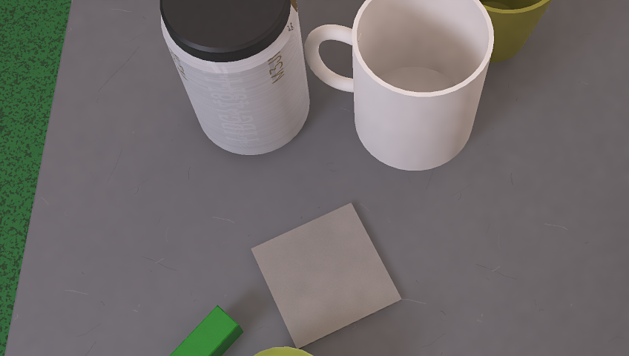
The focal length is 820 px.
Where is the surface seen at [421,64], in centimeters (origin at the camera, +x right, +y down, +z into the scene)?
(8.1, -8.6, 62.4)

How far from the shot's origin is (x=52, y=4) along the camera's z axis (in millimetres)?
1623

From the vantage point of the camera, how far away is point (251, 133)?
57.2cm

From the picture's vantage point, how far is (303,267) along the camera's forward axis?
0.571 meters

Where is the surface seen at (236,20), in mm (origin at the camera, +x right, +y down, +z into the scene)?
(-46, -93, 487)

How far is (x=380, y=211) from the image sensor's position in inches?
23.15

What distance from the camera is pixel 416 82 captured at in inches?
24.51

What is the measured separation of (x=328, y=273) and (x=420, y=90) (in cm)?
15.8

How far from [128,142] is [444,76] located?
9.62 inches

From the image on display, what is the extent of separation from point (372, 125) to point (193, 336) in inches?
7.25

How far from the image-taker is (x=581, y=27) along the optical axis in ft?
2.091

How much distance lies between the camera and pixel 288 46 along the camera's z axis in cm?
50.9

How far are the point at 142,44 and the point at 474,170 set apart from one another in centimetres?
27.9

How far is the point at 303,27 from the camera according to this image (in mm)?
653

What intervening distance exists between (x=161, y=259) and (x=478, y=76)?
0.834ft

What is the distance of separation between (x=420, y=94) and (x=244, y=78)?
0.108 metres

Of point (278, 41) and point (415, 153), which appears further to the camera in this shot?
point (415, 153)

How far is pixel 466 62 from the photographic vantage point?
582 millimetres

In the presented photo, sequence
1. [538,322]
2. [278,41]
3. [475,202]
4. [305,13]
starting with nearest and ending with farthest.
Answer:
1. [278,41]
2. [538,322]
3. [475,202]
4. [305,13]

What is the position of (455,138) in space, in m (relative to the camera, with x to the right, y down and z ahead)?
(0.097, -0.027, 0.567)

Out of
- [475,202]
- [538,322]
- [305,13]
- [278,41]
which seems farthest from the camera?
[305,13]

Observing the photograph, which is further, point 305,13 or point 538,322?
point 305,13
